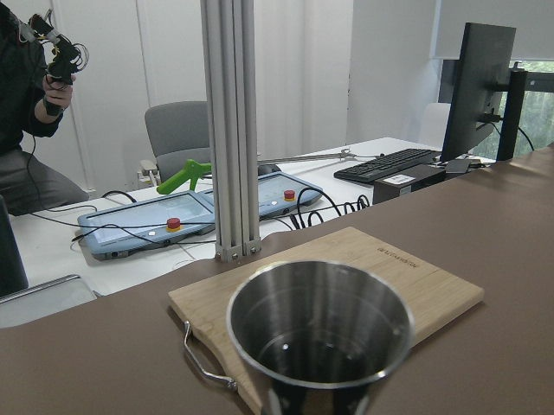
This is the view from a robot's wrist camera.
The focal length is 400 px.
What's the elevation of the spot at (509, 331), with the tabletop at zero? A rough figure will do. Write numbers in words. zero centimetres
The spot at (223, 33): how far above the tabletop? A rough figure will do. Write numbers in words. thirty-two centimetres
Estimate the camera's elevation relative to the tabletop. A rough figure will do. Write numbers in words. thirty-two centimetres
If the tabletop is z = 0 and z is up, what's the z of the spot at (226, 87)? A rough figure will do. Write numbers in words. twenty-five centimetres
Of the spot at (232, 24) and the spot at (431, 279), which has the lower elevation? the spot at (431, 279)
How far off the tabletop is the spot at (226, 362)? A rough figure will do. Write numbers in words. two centimetres
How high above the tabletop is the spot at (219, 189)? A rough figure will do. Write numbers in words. twelve centimetres
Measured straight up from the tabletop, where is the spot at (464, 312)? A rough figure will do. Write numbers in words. zero centimetres
